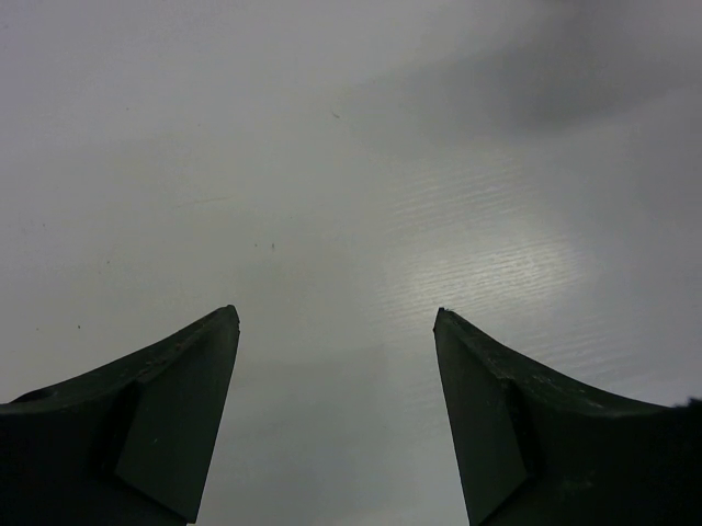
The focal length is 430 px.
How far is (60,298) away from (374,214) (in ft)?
0.636

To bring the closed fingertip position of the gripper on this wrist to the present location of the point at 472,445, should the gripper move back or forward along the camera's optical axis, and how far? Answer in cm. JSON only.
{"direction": "back", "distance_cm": 4.6}

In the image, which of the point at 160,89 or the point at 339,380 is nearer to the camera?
the point at 339,380

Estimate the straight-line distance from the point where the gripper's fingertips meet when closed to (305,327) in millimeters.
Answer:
105

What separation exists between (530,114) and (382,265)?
0.138 m

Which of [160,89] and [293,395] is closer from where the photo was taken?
[293,395]

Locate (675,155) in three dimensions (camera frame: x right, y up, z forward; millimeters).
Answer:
(202, 69, 269)

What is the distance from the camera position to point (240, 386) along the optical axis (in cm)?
24.4

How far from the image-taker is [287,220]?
0.262 meters

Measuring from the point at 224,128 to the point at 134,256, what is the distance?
0.097 meters

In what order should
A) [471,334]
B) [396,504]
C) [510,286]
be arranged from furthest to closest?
[510,286] → [396,504] → [471,334]

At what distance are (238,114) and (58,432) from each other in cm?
24.7

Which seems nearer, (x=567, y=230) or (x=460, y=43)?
(x=567, y=230)

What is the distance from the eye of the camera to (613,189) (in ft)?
0.869

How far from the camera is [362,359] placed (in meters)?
0.247

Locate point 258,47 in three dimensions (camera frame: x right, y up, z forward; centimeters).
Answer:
(-6.4, 14.3, 28.3)

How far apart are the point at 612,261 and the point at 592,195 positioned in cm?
4.2

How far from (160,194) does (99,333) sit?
0.090 m

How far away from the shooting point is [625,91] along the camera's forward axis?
0.909 ft

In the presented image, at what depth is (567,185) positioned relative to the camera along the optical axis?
265 millimetres

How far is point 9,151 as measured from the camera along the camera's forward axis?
0.269m

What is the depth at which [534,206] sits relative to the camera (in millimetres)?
263

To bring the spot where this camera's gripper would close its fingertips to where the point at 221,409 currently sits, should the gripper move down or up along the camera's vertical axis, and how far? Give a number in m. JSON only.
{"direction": "down", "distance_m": 0.027}

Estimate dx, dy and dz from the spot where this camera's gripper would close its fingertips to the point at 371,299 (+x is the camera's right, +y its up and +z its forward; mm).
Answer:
(16, -3, 104)

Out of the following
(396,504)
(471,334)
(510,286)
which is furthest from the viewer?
(510,286)

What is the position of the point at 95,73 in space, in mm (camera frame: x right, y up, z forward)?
(-170, 125, 279)

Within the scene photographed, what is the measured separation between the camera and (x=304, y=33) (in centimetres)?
28.5
